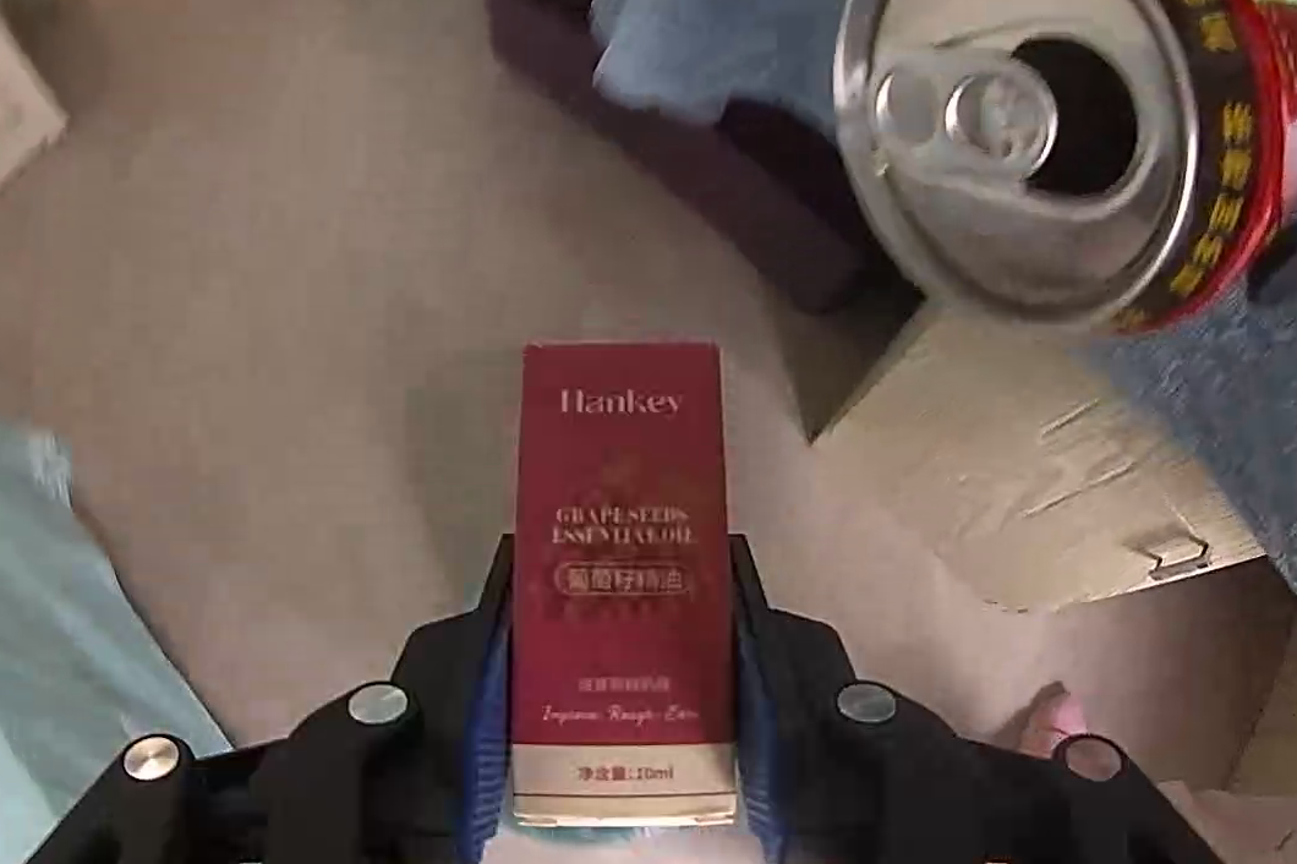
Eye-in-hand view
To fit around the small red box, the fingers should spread 3.0cm.
